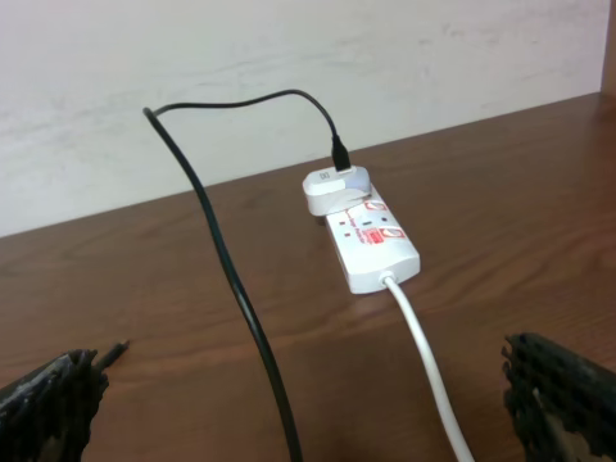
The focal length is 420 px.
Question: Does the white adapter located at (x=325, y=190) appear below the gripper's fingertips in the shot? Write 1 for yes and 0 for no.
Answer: 0

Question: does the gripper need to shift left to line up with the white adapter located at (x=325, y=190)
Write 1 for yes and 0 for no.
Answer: 0

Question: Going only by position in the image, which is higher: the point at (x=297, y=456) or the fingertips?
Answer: the fingertips

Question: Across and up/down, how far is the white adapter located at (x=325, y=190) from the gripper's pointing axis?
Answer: 3.3 centimeters to the right; 6.8 centimeters down

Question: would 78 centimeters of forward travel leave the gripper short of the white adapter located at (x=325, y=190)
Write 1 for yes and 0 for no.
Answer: 0

